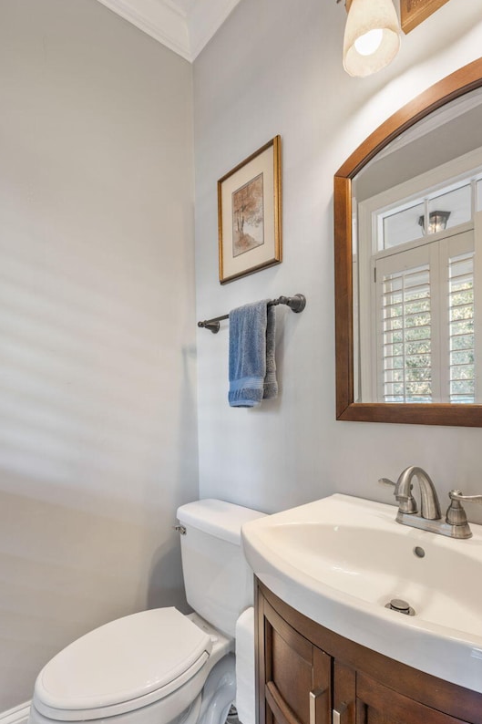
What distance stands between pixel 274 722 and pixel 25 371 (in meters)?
1.17

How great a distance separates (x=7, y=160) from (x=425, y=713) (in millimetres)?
1686

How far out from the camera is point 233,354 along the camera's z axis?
1333mm

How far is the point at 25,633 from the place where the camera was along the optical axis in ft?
3.86

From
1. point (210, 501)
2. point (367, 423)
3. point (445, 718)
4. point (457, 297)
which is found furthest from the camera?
point (210, 501)

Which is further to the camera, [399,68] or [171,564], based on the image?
[171,564]

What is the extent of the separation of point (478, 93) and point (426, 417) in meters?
0.70

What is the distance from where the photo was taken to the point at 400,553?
0.77 m

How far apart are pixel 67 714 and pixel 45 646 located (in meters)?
0.49

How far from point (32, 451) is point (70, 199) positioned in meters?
0.90

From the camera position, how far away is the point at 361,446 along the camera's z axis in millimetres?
1017

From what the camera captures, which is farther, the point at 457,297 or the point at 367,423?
the point at 367,423

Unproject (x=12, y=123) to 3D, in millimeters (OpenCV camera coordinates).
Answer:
(-754, -780, 1297)

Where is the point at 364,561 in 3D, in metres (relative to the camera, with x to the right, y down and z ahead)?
(0.27, 0.44, 0.80)

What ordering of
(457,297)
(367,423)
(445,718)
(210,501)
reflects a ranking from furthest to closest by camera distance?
(210,501)
(367,423)
(457,297)
(445,718)

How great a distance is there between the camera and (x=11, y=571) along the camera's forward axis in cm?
117

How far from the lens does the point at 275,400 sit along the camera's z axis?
1291mm

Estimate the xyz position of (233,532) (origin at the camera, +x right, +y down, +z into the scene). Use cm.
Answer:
(-2, 53, 113)

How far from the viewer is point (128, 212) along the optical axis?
1.53 metres

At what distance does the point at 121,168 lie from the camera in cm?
153

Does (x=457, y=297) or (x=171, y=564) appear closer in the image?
(x=457, y=297)

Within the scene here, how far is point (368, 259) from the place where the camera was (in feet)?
3.37

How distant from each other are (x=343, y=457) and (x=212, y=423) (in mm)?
666
